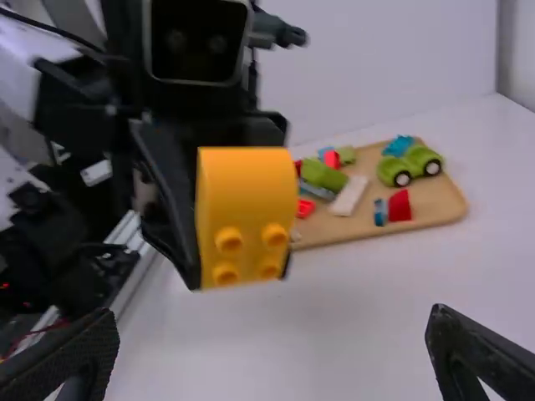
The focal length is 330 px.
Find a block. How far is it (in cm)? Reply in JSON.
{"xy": [244, 209], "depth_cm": 10.6}
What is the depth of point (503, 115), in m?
0.604
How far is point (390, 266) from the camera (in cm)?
39.2
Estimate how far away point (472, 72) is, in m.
0.682
